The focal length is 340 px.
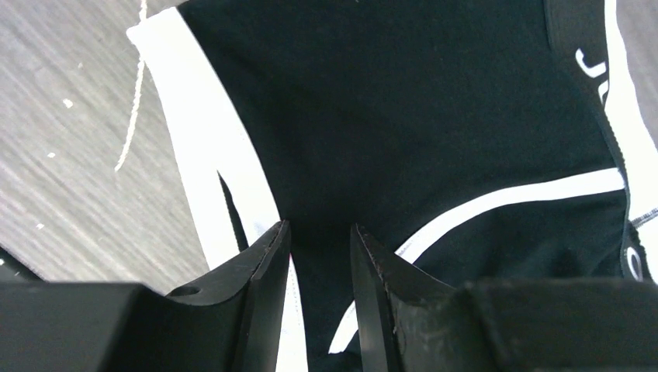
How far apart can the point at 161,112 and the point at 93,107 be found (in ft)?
0.09

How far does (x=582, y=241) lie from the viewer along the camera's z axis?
159 mm

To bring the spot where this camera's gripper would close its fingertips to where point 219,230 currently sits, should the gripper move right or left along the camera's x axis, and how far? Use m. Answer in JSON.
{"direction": "left", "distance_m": 0.044}

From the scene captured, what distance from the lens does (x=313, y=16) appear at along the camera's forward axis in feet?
0.42

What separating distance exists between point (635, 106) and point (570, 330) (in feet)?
0.57

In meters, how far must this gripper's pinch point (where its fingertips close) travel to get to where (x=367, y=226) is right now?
0.02

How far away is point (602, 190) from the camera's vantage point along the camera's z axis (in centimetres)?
15.5

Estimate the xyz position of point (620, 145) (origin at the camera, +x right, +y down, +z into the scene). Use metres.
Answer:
(0.135, -0.021, 0.152)

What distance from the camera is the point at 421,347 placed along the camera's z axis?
0.167 feet

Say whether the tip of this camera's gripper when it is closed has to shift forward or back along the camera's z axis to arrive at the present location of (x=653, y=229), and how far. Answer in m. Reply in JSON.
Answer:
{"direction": "forward", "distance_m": 0.019}

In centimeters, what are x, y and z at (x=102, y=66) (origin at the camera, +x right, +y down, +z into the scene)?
(-8.6, -4.8, 12.8)

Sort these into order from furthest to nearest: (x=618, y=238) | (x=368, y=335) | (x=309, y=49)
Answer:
(x=618, y=238), (x=309, y=49), (x=368, y=335)

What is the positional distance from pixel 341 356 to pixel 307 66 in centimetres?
13.5

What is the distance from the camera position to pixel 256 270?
9.0 centimetres

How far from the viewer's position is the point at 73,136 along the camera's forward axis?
0.441 feet

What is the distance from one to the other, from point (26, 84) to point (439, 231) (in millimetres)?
180

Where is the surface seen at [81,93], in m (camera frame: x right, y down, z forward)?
(-0.096, -0.038, 0.130)

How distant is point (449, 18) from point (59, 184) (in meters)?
0.17

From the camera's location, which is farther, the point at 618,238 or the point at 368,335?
the point at 618,238

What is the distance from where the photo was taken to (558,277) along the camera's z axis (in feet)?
0.54

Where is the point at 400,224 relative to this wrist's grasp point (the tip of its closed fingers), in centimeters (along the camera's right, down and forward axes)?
(3.7, -0.3, 0.2)

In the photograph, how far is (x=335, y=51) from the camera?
0.13 metres

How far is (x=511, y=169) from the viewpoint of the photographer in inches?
5.90

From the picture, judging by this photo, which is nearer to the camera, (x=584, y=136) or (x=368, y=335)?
(x=368, y=335)

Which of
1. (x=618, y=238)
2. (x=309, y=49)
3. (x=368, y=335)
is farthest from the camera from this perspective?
(x=618, y=238)

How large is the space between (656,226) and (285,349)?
19.5 centimetres
